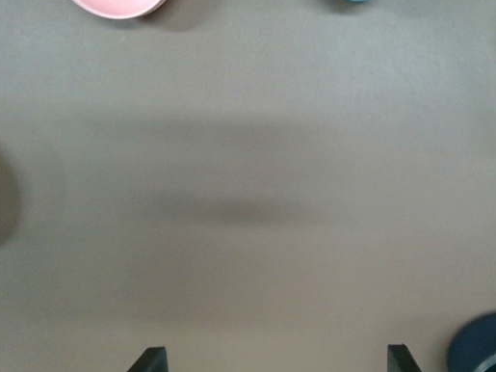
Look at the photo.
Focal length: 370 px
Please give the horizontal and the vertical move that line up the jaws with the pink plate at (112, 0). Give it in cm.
20.2 cm to the left; 26.9 cm up
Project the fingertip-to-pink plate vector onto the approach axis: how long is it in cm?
approx. 28.6 cm
